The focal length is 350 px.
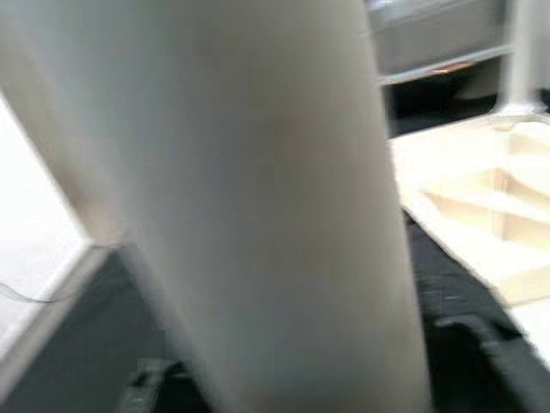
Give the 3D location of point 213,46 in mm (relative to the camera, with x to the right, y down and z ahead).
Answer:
(-7, -18, 41)

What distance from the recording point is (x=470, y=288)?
6.3cm

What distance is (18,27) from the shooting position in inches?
1.63

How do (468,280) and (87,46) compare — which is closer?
(87,46)

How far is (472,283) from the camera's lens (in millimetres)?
64

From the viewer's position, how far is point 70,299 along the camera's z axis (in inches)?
13.53

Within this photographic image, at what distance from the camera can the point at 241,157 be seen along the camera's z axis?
1.78 inches

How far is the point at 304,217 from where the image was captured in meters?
0.050

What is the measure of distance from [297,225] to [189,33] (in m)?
0.028

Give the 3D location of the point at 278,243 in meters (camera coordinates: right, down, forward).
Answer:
(0.000, 0.006, 0.051)

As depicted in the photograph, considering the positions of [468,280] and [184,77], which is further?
[468,280]

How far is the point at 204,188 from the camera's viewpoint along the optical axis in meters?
0.047

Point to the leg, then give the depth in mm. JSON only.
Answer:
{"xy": [275, 198], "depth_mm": 48}

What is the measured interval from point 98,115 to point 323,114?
1.16 inches

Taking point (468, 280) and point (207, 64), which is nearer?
point (207, 64)

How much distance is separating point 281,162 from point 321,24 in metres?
0.018

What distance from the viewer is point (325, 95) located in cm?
4.6
